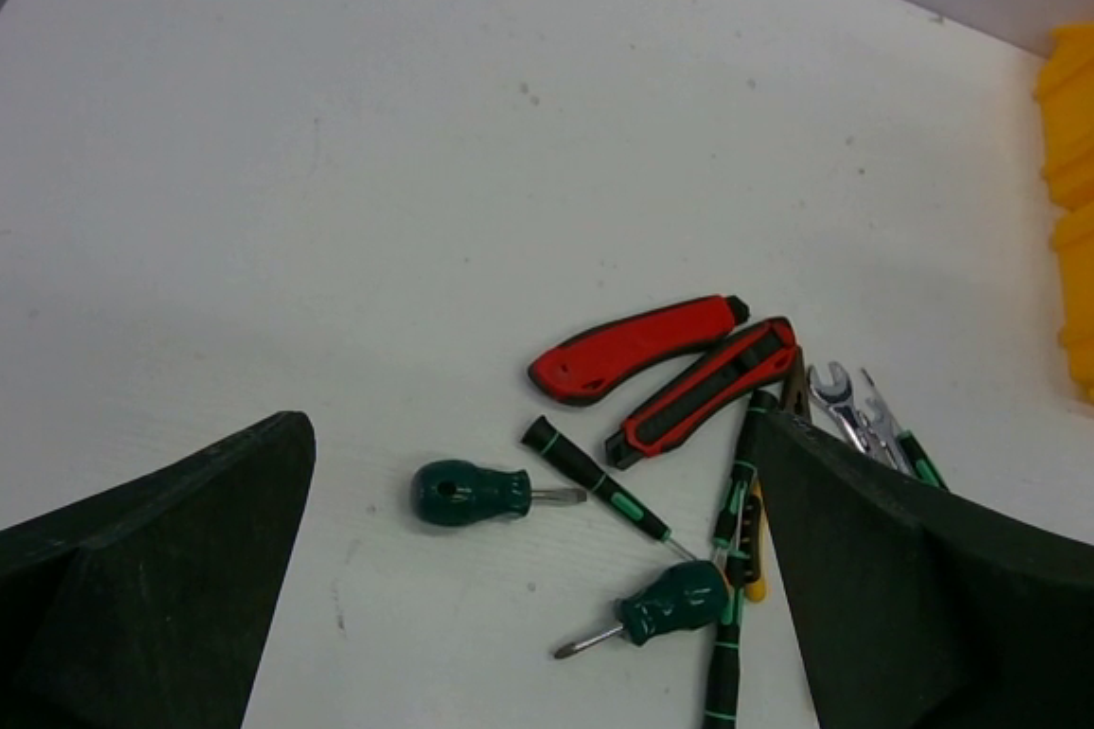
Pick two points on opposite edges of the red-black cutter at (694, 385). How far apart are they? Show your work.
Real size ≈ 3.0 cm
Edges: (685, 370), (713, 413)
Apparent size = √((713 - 685)² + (413 - 370)²) = 51 px
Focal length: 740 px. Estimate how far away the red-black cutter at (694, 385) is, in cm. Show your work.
Depth = focal length · real size / apparent size = 740 · 3.0 / 51 = 43.5 cm
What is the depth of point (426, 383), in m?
0.404
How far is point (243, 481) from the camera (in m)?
0.118
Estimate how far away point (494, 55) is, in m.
0.494
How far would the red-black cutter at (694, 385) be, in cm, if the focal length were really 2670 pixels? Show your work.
Depth = focal length · real size / apparent size = 2670 · 3.0 / 51 = 157.1 cm
